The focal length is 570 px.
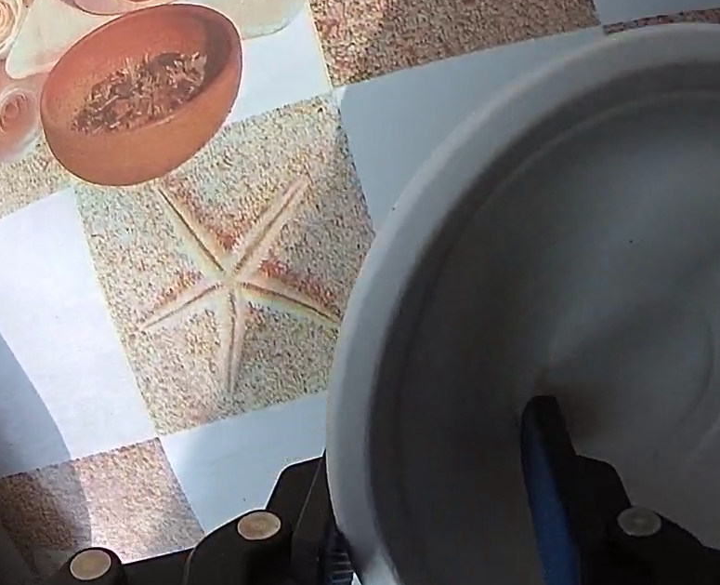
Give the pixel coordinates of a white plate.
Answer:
(647, 309)

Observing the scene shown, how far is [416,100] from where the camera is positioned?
0.118m

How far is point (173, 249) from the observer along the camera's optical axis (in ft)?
0.403

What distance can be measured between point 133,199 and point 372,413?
2.91 inches

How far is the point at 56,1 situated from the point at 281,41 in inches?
2.41

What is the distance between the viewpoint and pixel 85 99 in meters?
0.118

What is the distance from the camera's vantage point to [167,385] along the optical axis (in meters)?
0.127

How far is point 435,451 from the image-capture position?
107 mm

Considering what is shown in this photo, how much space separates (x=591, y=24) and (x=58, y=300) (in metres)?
0.141

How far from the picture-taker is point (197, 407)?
0.128 meters

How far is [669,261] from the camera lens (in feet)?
0.360

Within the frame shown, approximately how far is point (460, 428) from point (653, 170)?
0.064m

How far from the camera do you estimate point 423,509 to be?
0.103 metres

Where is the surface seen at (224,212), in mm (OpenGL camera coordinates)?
(-30, 17, -122)

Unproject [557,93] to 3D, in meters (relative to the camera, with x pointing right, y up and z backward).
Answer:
(0.029, 0.030, -0.077)

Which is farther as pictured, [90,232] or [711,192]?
[90,232]
